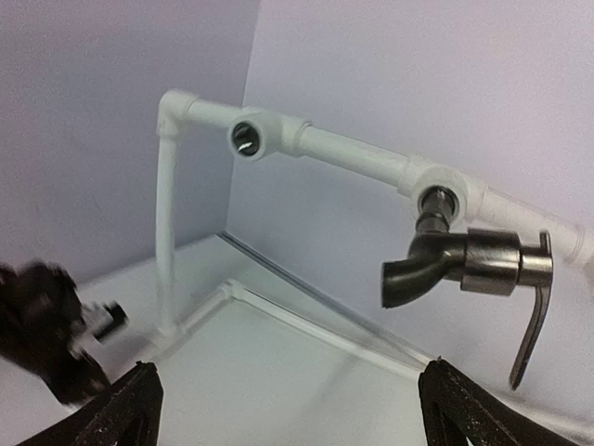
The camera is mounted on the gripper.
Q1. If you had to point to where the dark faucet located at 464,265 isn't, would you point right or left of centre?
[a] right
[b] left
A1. b

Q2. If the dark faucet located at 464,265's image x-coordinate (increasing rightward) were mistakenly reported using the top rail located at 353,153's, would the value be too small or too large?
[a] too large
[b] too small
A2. b

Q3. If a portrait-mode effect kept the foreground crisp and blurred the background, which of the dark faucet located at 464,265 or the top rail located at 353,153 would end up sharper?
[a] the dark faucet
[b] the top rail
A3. a

